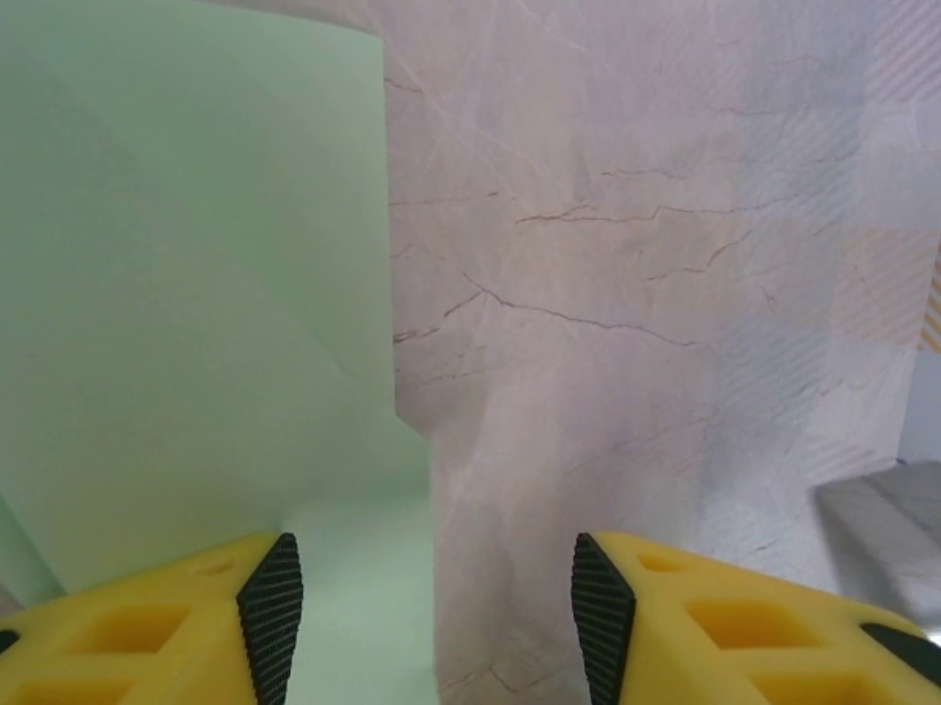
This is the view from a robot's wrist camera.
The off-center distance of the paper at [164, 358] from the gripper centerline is 3.4 cm to the left.
